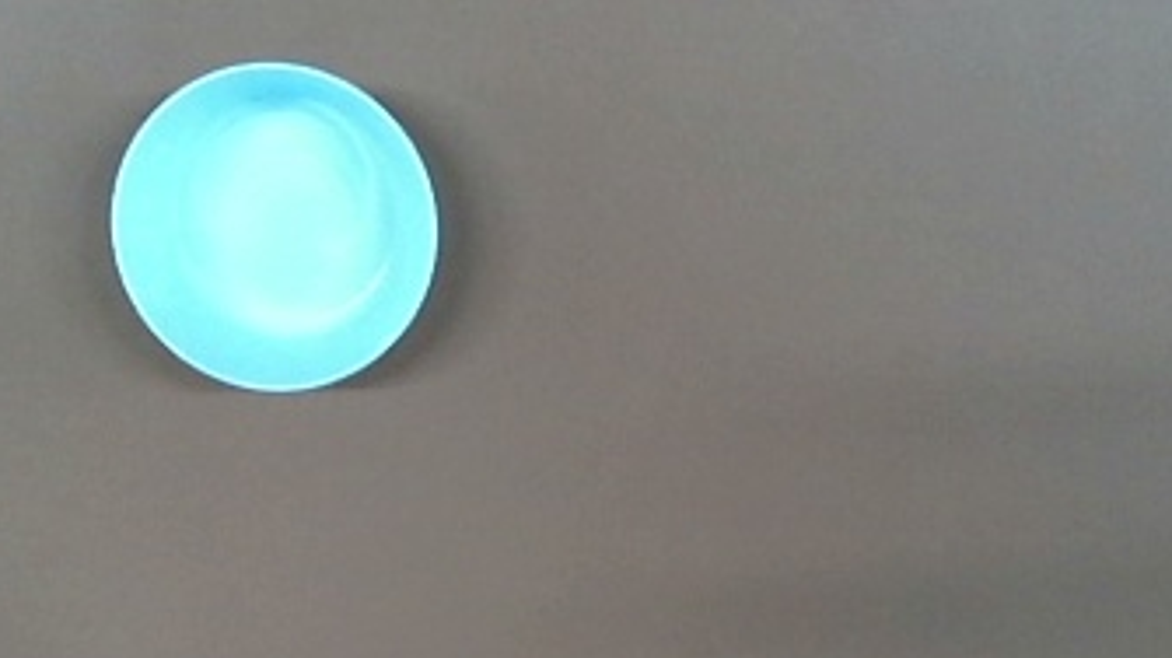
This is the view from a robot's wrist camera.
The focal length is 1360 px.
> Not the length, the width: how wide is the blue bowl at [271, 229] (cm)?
12.5cm
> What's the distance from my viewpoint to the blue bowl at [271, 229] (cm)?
54.0cm
